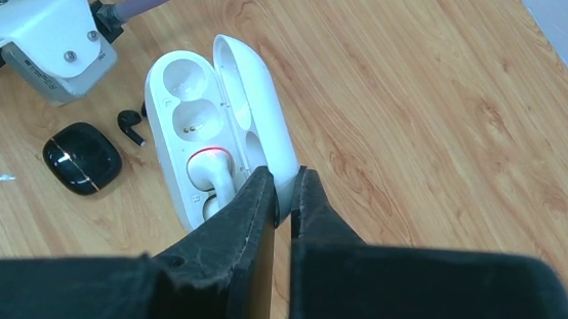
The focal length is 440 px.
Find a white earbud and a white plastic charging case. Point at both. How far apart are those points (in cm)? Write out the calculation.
White earbud: at (209, 165), depth: about 14.3 cm
White plastic charging case: at (212, 104), depth: about 15.0 cm
Gap in the image plane: about 2.0 cm
Depth gap = 15.0 - 14.3 = 0.7 cm
Total distance = sqrt(gap in the image plane^2 + depth gap^2) = sqrt(2.0^2 + 0.7^2) = 2.1 cm
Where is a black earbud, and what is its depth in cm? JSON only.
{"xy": [127, 118], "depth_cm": 36.0}
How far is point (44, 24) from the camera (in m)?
0.217
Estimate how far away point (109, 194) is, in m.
0.345
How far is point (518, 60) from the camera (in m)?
0.529
